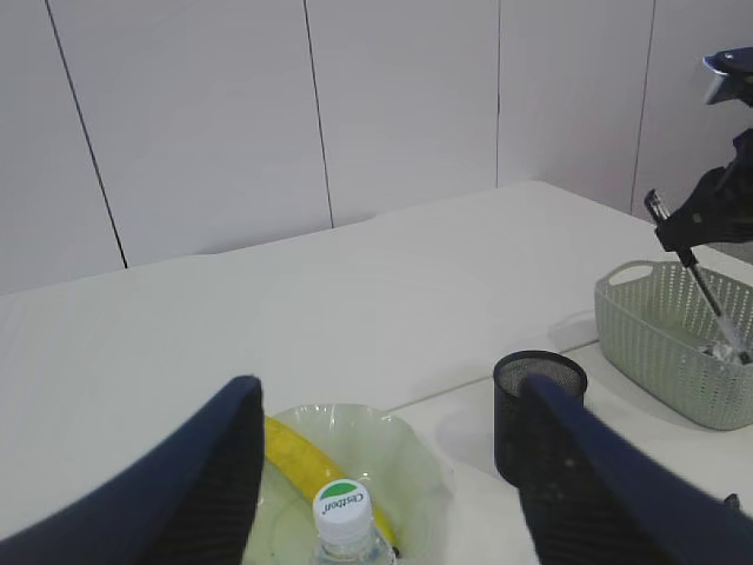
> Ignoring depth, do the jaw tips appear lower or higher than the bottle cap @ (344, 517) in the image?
Higher.
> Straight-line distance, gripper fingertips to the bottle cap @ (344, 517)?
22.0 cm.
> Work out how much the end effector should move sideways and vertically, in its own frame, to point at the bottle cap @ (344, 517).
Left: 2.1 cm, down: 16.7 cm.
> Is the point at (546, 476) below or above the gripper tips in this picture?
Below.
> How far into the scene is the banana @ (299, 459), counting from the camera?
53.5 cm.
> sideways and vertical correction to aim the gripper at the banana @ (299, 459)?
Left: 7.6 cm, down: 28.8 cm.
